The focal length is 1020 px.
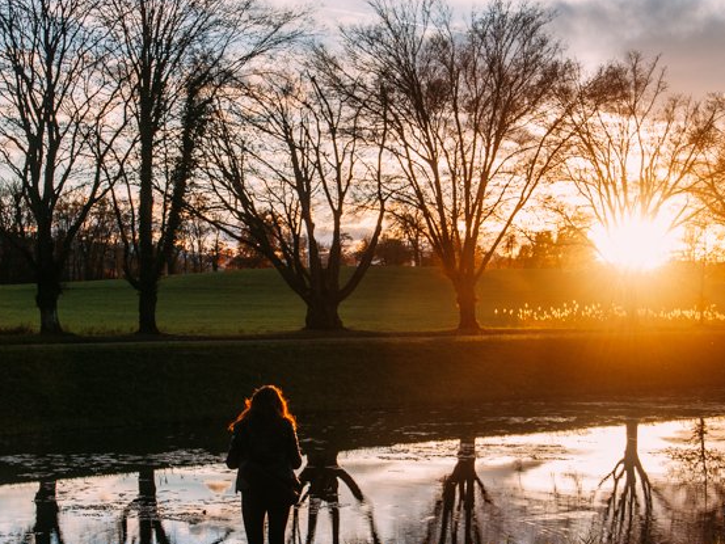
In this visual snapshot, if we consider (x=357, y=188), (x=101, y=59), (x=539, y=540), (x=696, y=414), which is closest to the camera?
(x=539, y=540)

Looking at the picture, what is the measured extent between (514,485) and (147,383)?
40.1 ft

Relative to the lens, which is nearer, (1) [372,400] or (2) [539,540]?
(2) [539,540]

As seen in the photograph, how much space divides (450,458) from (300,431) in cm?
461

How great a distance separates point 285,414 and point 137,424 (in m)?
13.8

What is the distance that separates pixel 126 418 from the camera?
2350cm

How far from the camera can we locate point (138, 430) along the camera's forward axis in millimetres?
22297

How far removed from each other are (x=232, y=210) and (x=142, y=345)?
40.6 ft

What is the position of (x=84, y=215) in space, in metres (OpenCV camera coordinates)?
(-9.30, -1.89, 34.07)

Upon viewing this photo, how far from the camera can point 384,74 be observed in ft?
139

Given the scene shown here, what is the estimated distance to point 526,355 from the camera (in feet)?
110

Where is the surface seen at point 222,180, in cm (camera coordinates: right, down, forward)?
(-549, -359, 4000)

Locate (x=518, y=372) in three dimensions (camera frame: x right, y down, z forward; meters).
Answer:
(4.85, 3.14, 32.00)

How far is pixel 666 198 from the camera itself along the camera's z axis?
5032 centimetres

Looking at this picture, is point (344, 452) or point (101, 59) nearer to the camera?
point (344, 452)

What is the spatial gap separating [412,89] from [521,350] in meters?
13.6

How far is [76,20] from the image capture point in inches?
1338

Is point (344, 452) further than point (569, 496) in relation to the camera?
Yes

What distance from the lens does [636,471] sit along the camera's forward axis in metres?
17.2

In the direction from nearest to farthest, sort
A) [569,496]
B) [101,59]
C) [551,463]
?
[569,496] → [551,463] → [101,59]

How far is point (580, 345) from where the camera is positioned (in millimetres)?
36001

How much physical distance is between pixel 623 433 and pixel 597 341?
15136 mm

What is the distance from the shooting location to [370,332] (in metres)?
41.4
